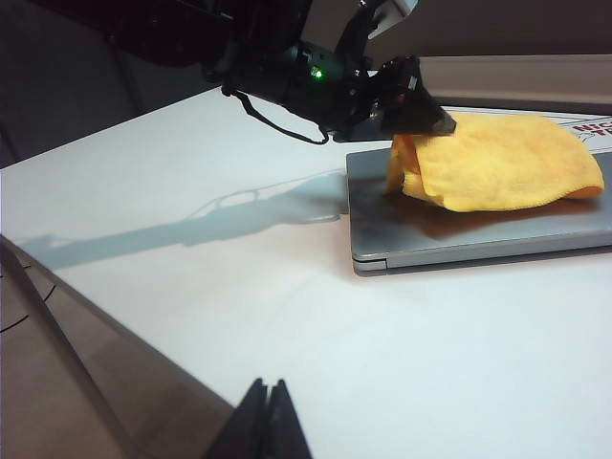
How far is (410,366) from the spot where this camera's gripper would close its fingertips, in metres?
0.195

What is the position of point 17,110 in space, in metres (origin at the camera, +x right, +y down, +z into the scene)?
(-1.233, -0.494, 1.829)

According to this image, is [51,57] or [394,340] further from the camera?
[51,57]

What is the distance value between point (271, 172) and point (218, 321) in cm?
28.2

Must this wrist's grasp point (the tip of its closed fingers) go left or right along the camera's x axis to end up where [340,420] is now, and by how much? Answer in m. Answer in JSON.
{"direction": "right", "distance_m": 0.026}

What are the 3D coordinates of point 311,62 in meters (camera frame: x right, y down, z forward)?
(0.000, -0.130, 0.343)

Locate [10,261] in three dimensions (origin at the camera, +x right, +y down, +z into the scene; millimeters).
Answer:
(-567, 63, 824)

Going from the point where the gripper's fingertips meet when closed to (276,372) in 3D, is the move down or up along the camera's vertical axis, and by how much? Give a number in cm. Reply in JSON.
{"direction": "down", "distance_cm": 5.7}

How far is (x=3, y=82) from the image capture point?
1.781 metres

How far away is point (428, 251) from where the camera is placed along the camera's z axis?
0.340 m

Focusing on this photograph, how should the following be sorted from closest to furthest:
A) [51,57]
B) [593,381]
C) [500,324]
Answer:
[593,381], [500,324], [51,57]

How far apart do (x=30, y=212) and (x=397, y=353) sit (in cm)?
55.2

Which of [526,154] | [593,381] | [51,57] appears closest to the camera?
[593,381]

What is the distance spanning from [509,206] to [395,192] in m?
0.109

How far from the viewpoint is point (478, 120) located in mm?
426

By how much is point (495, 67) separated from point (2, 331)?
194.3 centimetres

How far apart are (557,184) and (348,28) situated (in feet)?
0.701

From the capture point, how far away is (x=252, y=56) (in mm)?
329

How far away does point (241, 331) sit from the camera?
32.4 cm

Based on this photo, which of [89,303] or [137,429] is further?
[137,429]

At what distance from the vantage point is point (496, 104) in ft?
2.257

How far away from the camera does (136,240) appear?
18.77 inches

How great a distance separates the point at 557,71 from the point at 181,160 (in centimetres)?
58.2

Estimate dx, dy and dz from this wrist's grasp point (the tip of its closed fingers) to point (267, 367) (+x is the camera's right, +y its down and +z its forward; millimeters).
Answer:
(-21, 56, 195)

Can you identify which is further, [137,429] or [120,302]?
[137,429]

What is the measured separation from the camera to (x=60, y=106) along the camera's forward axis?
1.878 m

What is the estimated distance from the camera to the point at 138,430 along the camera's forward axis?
1195mm
